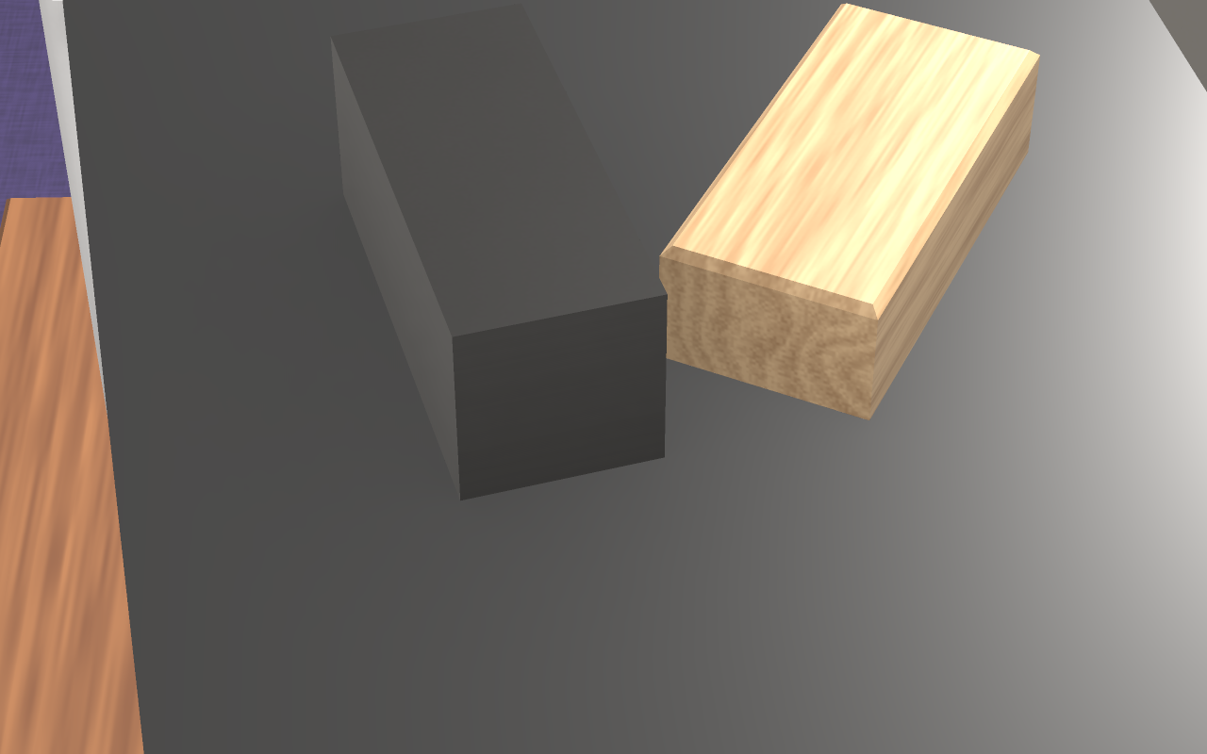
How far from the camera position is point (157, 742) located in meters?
0.37

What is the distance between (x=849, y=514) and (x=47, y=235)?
0.54m

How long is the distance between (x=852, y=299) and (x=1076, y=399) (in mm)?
42

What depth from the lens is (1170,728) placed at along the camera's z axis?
37.0 centimetres

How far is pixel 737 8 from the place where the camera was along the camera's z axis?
1.633 feet

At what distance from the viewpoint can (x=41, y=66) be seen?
214.1cm

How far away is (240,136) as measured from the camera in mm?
470

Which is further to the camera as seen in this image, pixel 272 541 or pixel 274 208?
pixel 274 208

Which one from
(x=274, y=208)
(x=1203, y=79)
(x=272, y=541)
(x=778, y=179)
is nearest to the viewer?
(x=272, y=541)

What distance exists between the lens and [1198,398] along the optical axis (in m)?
0.42

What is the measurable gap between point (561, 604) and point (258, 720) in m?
0.05

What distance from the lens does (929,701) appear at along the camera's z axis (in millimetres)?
374

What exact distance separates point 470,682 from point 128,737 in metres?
0.38

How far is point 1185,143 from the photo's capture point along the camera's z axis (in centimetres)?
46.7

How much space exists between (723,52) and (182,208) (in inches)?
3.97

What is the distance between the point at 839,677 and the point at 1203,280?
106 mm

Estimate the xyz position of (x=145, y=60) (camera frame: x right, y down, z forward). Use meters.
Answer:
(-0.080, -0.056, 0.486)

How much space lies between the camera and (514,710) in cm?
37.3

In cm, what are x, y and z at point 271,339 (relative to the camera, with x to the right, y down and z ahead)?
(-5.2, -0.6, 43.0)

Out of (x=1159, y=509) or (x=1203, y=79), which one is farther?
(x=1203, y=79)

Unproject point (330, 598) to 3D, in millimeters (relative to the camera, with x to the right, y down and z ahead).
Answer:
(-38, 31, 389)

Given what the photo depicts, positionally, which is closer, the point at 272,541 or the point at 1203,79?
the point at 272,541

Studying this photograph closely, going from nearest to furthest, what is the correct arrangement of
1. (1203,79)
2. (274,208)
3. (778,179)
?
(778,179)
(274,208)
(1203,79)
